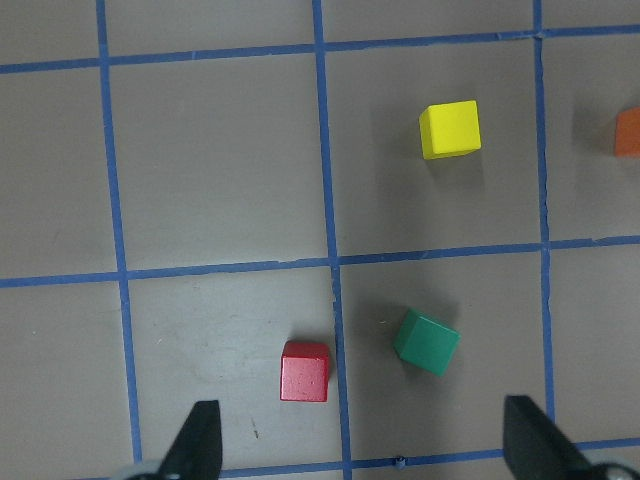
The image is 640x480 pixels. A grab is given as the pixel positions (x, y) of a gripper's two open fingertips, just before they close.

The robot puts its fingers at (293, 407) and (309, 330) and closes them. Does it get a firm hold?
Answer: Yes

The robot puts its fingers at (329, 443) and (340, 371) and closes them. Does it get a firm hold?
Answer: No

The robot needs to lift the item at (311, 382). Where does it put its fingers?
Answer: [[272, 368], [337, 370]]

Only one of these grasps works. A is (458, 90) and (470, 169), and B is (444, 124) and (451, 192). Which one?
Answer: A

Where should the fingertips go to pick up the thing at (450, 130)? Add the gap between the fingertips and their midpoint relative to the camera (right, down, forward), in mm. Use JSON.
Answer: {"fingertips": [[411, 108], [482, 151]], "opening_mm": 90, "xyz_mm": [134, -121, 500]}

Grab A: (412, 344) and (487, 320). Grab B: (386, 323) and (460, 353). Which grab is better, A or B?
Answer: B

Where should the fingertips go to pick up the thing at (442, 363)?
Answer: [[385, 349], [460, 329]]

